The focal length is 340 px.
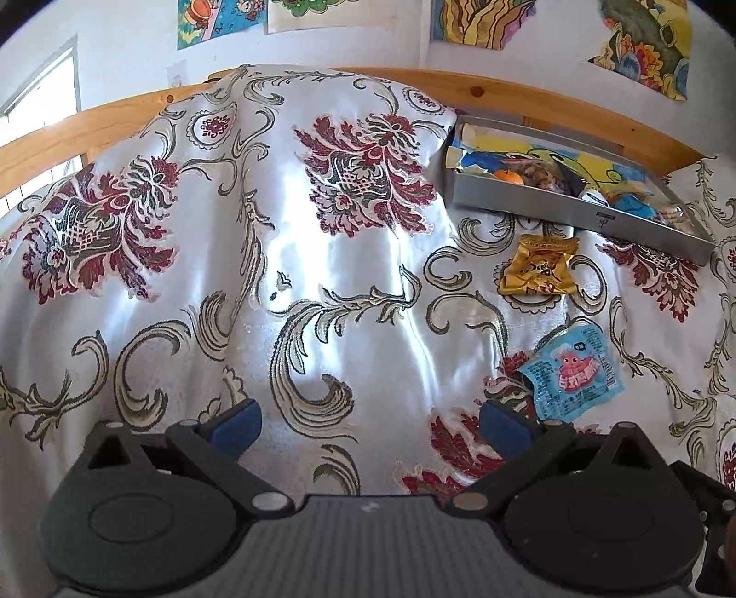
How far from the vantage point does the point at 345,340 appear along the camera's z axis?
227mm

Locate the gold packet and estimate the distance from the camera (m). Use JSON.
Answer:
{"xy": [539, 271], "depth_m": 0.260}

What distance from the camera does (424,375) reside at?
223 millimetres

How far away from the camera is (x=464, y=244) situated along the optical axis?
0.337 metres

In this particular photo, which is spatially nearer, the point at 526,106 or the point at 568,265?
the point at 568,265

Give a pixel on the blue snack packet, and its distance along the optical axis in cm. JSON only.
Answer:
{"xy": [573, 377], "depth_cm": 22.3}

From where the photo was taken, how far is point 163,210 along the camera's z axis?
24.8 centimetres

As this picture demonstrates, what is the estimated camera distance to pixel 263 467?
0.489ft

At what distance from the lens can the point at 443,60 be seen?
0.464 m

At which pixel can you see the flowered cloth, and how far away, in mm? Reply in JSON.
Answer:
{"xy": [322, 276], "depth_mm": 247}

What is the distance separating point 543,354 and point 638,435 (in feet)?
0.581

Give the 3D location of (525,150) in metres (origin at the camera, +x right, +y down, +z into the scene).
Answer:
(0.243, -0.268, 0.450)

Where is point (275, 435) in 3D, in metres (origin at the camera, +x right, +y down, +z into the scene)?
(-0.049, 0.059, 0.162)

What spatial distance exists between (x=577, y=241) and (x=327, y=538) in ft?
1.096

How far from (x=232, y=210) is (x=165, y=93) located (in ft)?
1.114

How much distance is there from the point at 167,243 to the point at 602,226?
41.8 cm

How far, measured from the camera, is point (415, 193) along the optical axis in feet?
1.071

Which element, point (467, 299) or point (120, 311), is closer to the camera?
point (120, 311)

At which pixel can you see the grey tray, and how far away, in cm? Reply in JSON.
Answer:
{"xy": [575, 214], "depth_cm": 29.7}

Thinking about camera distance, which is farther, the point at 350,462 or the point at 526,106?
the point at 526,106

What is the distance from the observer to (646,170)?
0.406m
